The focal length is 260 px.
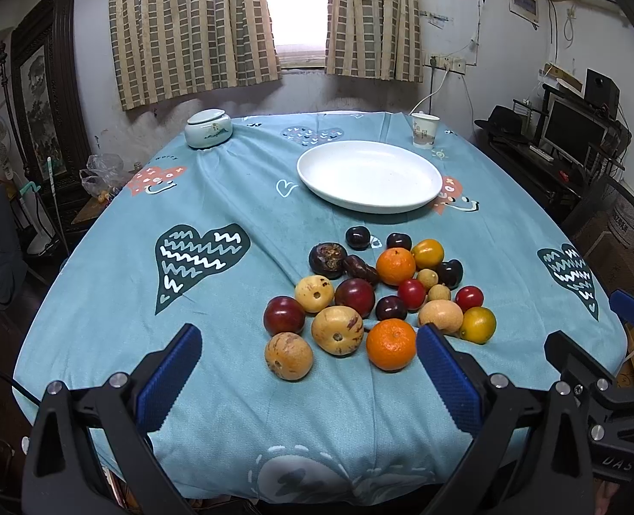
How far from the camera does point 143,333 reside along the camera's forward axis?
238 millimetres

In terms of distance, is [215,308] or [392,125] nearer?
[215,308]

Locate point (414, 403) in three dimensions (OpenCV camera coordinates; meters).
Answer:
(0.082, 0.123, 0.186)

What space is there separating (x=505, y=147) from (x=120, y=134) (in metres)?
2.12

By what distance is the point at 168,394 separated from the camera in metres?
0.07

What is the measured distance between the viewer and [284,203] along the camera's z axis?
410mm

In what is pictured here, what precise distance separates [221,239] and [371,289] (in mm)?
216

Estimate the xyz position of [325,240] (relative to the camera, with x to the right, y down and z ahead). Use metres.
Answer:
(0.011, -0.022, 0.347)

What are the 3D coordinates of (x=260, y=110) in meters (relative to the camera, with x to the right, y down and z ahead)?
(-0.280, -0.739, 1.156)

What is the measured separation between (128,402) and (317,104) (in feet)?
4.48

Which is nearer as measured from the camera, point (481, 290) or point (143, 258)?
point (481, 290)

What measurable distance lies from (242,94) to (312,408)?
134.2 centimetres

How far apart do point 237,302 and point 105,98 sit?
1.61 metres

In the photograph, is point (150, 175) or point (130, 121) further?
point (130, 121)

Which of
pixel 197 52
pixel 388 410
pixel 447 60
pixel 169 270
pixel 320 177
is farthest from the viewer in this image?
pixel 447 60

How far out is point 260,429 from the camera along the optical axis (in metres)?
0.17

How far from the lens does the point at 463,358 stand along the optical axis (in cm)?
8.0

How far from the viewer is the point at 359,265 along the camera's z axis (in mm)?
272

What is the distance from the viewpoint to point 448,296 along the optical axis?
0.841ft

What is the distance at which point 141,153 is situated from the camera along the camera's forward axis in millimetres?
1193

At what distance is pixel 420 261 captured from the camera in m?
0.29

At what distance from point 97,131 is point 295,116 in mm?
1342

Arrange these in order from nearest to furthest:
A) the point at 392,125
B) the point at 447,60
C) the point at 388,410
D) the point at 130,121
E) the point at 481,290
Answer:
the point at 388,410
the point at 481,290
the point at 392,125
the point at 447,60
the point at 130,121
